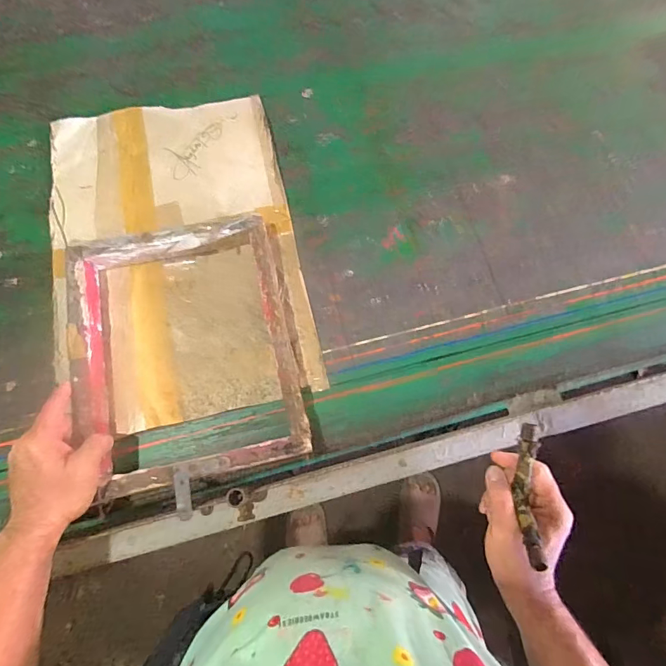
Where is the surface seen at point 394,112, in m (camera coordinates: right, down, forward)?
(0.107, -0.386, 0.728)

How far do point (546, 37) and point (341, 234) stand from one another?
0.615 meters

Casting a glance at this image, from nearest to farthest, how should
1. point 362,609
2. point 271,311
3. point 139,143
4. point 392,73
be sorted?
point 362,609 → point 271,311 → point 139,143 → point 392,73

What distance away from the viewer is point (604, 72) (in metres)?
0.781

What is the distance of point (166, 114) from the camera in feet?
2.258

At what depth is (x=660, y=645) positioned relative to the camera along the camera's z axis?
1368mm

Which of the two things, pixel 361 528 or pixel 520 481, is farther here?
pixel 361 528

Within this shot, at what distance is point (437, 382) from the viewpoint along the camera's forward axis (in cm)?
55.2

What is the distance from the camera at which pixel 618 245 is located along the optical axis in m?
0.642

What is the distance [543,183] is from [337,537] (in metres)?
1.172

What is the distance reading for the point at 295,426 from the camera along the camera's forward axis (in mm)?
497

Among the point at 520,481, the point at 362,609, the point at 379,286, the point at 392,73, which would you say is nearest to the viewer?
the point at 362,609

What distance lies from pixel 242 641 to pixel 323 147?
0.664 meters

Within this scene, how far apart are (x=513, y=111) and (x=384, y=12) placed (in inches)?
13.49

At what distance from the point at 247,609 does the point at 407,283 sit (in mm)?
441

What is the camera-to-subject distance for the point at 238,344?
566 mm

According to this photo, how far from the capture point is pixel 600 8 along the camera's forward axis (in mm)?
846

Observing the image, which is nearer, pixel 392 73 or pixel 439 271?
pixel 439 271

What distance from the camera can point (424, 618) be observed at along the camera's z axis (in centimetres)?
35.3

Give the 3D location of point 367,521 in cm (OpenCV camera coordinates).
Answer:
(11.3, 61.9, 136.5)

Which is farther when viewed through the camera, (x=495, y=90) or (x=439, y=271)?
(x=495, y=90)

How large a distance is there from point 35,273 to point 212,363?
0.296 metres

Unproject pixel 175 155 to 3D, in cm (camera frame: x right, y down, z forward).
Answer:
(-24.9, -28.0, 65.8)
